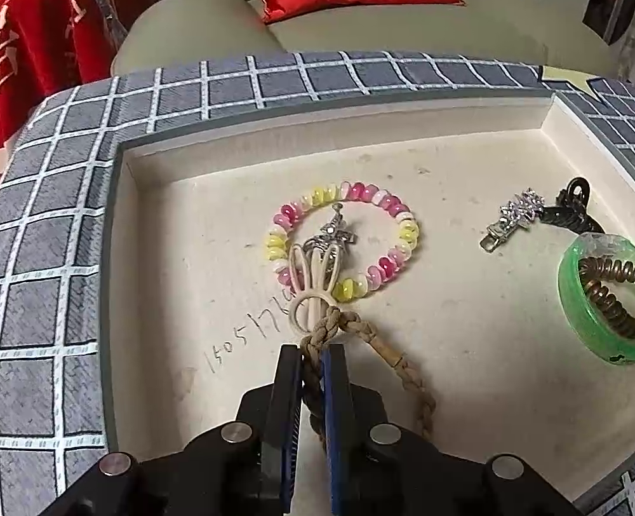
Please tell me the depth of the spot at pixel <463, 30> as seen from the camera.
About 57.2 cm
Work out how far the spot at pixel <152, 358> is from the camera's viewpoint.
About 14.4 cm
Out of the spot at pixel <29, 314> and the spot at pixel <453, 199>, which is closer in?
The spot at pixel <29, 314>
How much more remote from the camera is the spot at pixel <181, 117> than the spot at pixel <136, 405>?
About 12.8 cm
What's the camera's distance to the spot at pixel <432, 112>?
About 21.9 cm
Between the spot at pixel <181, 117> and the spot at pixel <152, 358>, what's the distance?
About 17.8 cm
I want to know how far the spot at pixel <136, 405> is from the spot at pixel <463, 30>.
About 71.5 cm
